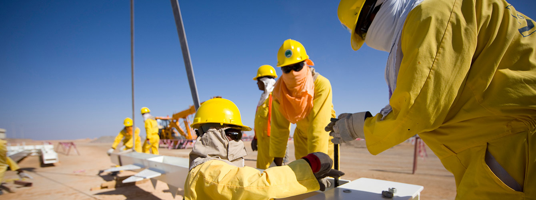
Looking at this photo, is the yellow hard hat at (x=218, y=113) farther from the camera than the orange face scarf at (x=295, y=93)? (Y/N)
N

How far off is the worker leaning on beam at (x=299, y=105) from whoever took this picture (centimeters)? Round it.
200 cm

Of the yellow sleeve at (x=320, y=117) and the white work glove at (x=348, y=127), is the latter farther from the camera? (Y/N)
N

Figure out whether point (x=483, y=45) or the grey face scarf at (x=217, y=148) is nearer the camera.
point (x=483, y=45)

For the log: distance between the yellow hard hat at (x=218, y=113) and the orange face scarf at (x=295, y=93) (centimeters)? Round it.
71 cm

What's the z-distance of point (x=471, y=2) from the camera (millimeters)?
866 mm

